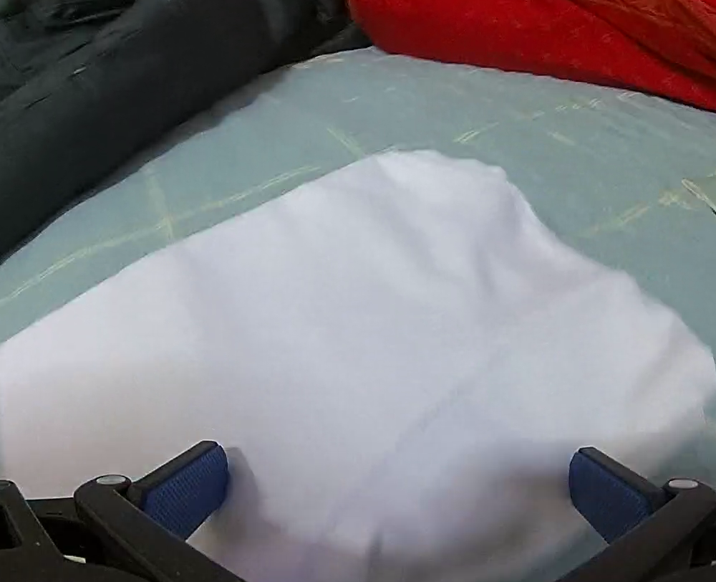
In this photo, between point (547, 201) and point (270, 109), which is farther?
point (270, 109)

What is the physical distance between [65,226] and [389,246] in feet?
0.881

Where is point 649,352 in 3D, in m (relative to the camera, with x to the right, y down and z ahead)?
(0.091, 0.018, 0.149)

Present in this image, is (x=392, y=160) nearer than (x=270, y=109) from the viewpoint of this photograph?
Yes

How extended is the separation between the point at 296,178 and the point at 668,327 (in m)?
0.260

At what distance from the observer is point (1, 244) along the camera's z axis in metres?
0.335

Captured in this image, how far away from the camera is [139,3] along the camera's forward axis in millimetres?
445

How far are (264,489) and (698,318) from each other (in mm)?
201

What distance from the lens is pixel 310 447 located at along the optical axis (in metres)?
0.144

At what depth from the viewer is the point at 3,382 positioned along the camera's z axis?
0.672ft

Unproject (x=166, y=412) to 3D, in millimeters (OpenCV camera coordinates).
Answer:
(-65, 40, 168)

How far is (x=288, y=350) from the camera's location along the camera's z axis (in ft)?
0.591

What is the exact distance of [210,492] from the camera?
0.120 metres

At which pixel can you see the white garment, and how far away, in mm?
(347, 322), 188 mm

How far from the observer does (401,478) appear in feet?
0.437

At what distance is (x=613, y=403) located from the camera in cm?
14.2

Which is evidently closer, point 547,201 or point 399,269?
point 399,269

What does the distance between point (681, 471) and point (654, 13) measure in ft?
1.561
